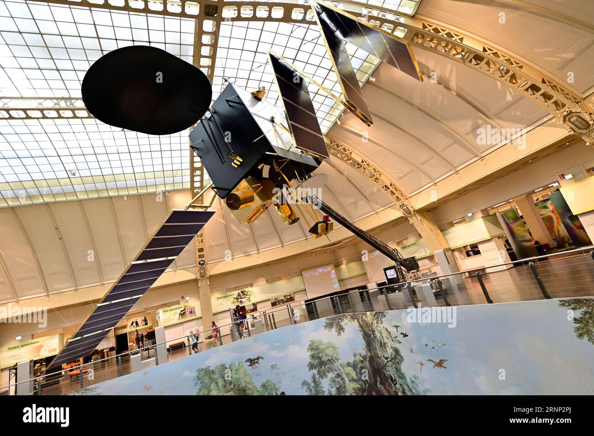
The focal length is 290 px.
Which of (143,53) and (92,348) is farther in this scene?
(92,348)

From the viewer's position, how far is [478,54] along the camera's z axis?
14.0 m

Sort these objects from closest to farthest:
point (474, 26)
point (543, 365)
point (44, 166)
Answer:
point (543, 365) < point (474, 26) < point (44, 166)

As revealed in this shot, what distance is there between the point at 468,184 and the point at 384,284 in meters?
12.1

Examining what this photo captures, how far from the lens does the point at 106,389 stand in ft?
42.5

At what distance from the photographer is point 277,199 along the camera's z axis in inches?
523

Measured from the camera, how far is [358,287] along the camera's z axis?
34.0m

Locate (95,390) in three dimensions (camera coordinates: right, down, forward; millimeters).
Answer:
(-8771, 7499, 12586)

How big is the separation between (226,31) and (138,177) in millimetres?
16073

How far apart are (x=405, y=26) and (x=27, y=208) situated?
3120 cm

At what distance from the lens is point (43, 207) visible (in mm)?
25094

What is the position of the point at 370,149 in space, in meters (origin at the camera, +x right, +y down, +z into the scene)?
(6.04, -5.63, 23.69)

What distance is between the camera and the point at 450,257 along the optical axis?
22938 mm

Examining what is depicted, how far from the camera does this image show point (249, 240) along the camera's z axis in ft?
104

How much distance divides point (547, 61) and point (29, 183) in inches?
1396

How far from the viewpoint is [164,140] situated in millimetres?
23250

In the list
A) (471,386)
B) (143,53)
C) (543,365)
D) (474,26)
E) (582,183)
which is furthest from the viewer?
(582,183)

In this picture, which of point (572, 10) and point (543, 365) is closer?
point (543, 365)

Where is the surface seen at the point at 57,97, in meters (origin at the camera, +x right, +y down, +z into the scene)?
(-14.01, -7.06, 16.92)

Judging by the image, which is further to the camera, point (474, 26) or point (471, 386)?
point (474, 26)

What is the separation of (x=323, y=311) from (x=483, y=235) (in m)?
14.6

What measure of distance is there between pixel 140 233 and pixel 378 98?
24.6 m

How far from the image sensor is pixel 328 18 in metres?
10.3
